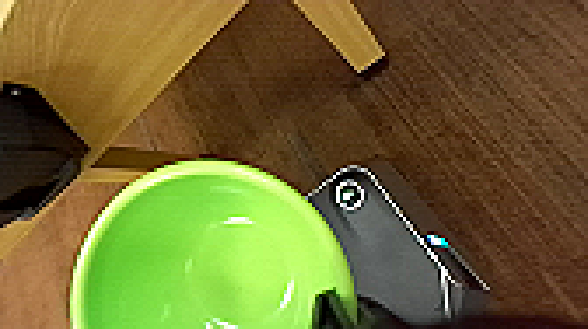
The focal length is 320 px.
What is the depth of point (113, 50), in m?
0.271
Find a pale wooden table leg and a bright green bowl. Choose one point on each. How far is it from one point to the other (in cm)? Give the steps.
Pale wooden table leg: at (334, 15), depth: about 60.4 cm
Bright green bowl: at (211, 253), depth: about 16.3 cm
Difference in the image plane: about 35.2 cm
Depth difference = 60.4 - 16.3 = 44.1 cm
Straight-line distance = sqrt(difference in the image plane^2 + depth difference^2) = sqrt(35.2^2 + 44.1^2) = 56.4 cm
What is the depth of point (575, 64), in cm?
66.0
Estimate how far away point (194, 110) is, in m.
1.254
